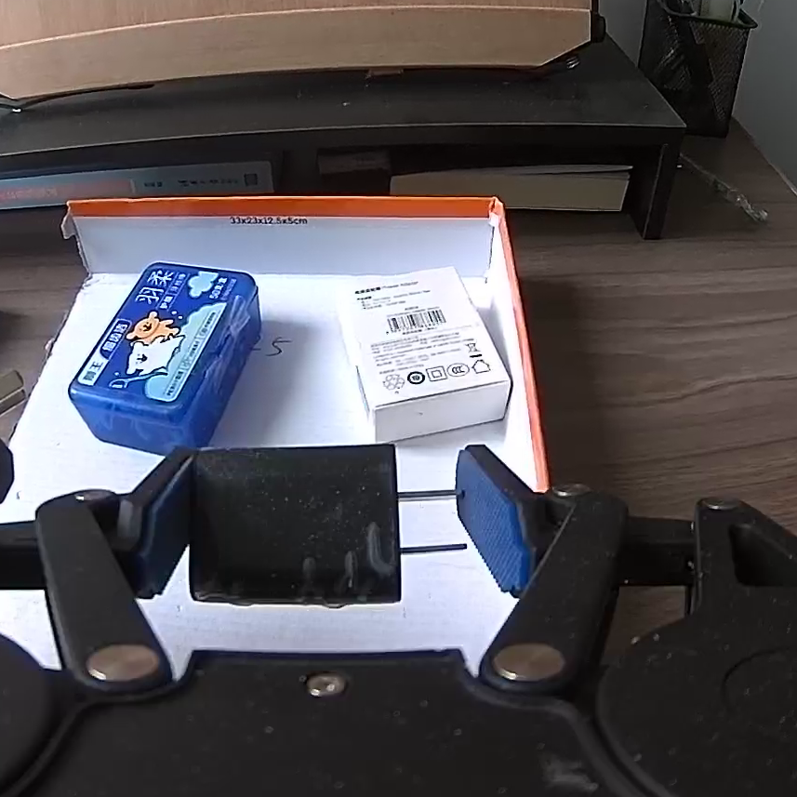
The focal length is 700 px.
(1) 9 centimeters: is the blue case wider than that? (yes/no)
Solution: no
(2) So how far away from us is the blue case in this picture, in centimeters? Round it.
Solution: approximately 27 centimeters
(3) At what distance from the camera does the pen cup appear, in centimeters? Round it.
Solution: approximately 45 centimeters
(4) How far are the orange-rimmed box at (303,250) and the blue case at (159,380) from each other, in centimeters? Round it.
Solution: approximately 11 centimeters
